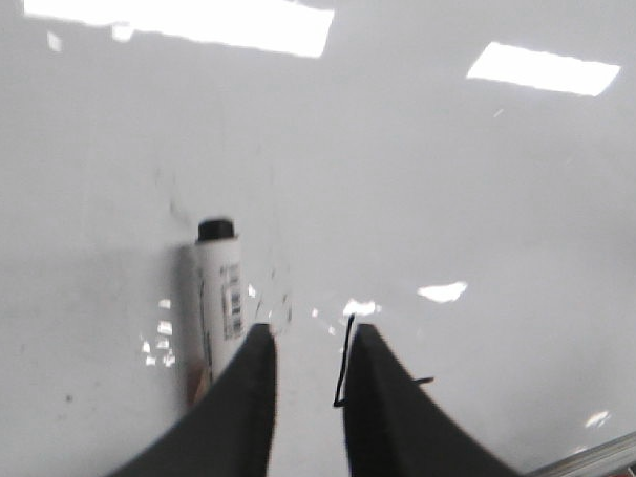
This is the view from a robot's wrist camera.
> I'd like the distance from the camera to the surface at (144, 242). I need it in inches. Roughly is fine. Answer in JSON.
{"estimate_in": 8}
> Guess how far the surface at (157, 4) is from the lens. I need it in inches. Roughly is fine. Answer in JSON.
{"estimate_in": 7}
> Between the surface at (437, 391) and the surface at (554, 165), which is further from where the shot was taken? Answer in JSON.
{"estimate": "surface at (554, 165)"}
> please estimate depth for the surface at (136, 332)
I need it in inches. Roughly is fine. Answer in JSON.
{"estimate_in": 8}
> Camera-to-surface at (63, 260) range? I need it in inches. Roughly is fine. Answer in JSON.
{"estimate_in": 7}
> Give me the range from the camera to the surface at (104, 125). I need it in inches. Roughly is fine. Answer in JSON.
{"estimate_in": 7}
